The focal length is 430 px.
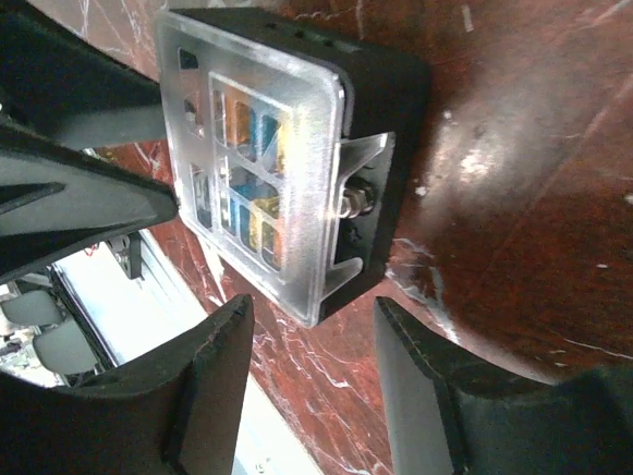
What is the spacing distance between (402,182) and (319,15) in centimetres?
6.0

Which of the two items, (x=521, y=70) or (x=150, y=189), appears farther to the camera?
(x=150, y=189)

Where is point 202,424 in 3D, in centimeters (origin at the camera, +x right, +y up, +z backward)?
(-2.2, -3.6, -8.2)

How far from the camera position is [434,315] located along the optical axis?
0.485 feet

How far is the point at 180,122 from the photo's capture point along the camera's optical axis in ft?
0.52

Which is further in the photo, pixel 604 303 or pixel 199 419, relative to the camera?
pixel 604 303

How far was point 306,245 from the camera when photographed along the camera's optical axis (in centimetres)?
12.6

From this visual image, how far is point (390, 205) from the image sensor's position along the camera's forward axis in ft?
0.45

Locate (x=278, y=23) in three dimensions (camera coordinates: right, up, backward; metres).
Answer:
(-0.012, 0.067, -0.135)

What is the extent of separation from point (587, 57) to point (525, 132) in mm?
20

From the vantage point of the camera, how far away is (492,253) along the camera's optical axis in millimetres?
122

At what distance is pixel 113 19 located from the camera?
251mm

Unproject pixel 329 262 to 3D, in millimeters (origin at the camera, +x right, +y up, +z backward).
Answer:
(4, -7, -127)

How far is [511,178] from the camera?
11.1cm

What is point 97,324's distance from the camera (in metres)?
0.70

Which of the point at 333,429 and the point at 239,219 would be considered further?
the point at 333,429

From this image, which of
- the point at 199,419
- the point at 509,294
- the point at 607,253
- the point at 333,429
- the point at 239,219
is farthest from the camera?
the point at 333,429

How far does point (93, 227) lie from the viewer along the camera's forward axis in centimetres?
14.3

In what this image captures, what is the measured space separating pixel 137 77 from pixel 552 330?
168 mm

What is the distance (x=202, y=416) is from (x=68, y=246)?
0.09 m

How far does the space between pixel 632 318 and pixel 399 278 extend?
70 millimetres

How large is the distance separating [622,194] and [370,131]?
5.8 centimetres

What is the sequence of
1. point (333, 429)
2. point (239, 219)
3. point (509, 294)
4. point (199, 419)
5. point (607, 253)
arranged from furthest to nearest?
point (333, 429) → point (239, 219) → point (509, 294) → point (607, 253) → point (199, 419)
